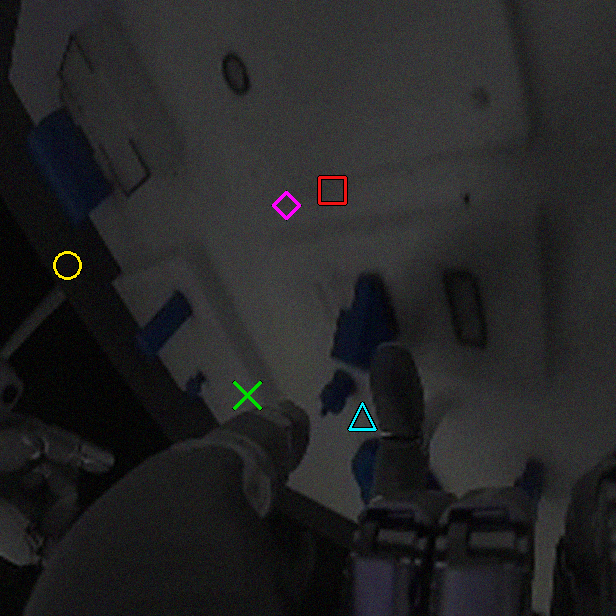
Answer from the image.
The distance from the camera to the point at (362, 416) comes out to 226 mm.
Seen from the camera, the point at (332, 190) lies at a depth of 153 mm.
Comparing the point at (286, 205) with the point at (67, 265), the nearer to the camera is the point at (286, 205).
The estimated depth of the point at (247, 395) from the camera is 281 mm.
